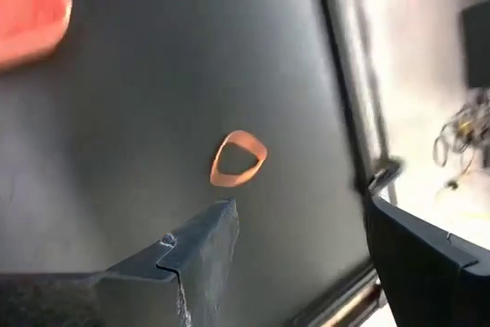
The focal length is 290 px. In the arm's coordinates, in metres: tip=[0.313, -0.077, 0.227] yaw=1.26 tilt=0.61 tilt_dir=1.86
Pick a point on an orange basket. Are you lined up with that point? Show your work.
Orange basket: at (28, 22)
Spot straight below the gripper: (176, 174)
Offset right in the image ≈ -0.115 m
Offset up in the image ≈ 0.120 m
Image right, in the arm's axes = (cos(yaw), sin(yaw)) = (cos(1.26), sin(1.26)) = (0.306, 0.952)
Image up, in the arm's axes = (-sin(yaw), cos(yaw)) = (-0.952, 0.306)
Move = offset right × image right + offset up × image up = -0.115 × (0.306, 0.952) + 0.120 × (-0.952, 0.306) = (-0.149, -0.073) m
Goal = tip + move = (0.313, -0.077) + (-0.149, -0.073) = (0.164, -0.150) m
Distance to move = √((-0.149)² + (-0.073)²) = 0.166 m
Lined up (within 0.02 m)? 0.166 ≥ 0.02, so no
